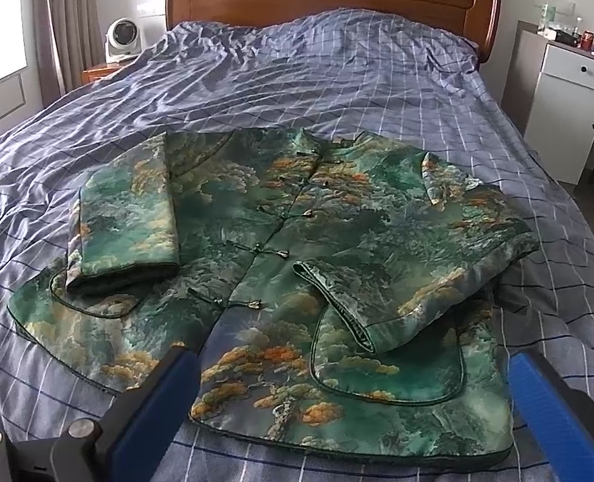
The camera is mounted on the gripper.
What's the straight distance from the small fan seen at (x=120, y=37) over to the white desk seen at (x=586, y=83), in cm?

296.2 cm.

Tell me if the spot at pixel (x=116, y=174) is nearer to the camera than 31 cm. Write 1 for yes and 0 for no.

0

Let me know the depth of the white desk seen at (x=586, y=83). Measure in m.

1.409 m.

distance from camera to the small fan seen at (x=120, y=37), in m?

2.193 m.

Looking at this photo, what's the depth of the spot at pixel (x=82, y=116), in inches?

38.7 in.

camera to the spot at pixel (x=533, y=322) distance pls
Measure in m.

0.376 m.

